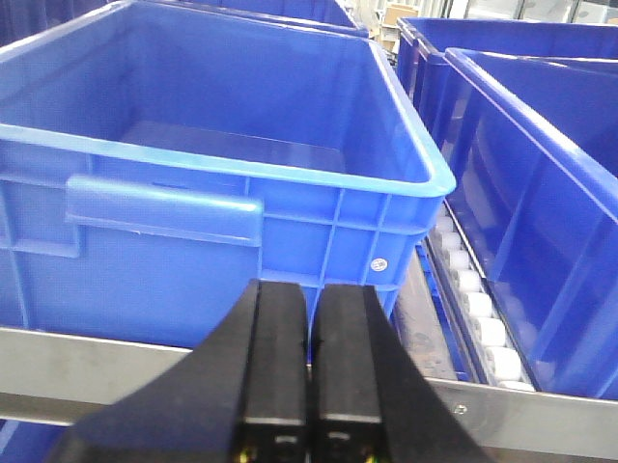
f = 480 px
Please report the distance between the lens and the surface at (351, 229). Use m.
I'd say 0.286 m.
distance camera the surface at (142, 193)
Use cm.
I'd estimate 26.3 cm.
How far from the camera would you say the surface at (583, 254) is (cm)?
Around 33.1 cm.
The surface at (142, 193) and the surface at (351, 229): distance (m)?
Just about 0.122 m.
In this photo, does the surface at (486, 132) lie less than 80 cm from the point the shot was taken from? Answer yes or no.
Yes
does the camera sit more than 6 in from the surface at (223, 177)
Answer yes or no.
Yes
